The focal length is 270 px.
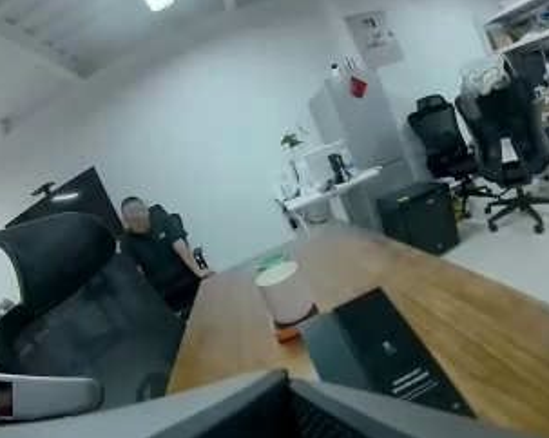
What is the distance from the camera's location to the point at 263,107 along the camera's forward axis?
7.929 feet

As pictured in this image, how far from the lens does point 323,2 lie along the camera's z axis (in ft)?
7.416

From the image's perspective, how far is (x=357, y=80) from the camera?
78.92 inches

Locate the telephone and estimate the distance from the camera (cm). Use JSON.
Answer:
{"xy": [399, 348], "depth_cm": 24.8}

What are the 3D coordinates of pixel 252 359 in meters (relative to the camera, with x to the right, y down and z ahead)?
(-0.038, 0.238, 0.430)

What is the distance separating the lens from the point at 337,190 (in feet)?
5.055

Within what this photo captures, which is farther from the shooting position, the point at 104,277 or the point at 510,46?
the point at 510,46

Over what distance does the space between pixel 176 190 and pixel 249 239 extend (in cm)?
80.9

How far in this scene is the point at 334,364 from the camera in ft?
0.849

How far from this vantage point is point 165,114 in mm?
2350

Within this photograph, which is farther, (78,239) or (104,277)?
(104,277)

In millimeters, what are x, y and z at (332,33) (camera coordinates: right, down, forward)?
(527, -1753, 2299)

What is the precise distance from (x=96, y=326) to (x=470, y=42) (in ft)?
12.733

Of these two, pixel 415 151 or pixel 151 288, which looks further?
pixel 415 151

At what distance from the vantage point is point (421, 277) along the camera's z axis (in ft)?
1.465

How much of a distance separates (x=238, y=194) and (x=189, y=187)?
1.479 feet

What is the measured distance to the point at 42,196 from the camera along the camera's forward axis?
2215 mm

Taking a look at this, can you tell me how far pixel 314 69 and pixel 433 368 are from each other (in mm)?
2673
